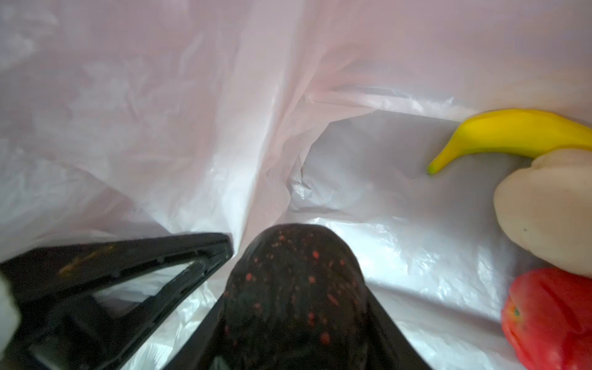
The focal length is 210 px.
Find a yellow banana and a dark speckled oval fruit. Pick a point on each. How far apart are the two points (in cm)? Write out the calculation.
Yellow banana: at (519, 135), depth ≈ 17.0 cm
Dark speckled oval fruit: at (294, 304), depth ≈ 6.2 cm
Gap in the image plane ≈ 19.8 cm
Depth gap = 17.0 - 6.2 = 10.8 cm
Total distance = sqrt(gap in the image plane^2 + depth gap^2) = sqrt(19.8^2 + 10.8^2) = 22.6 cm
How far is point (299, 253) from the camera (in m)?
0.07
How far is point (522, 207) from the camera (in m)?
0.16
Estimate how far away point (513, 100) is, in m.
0.18
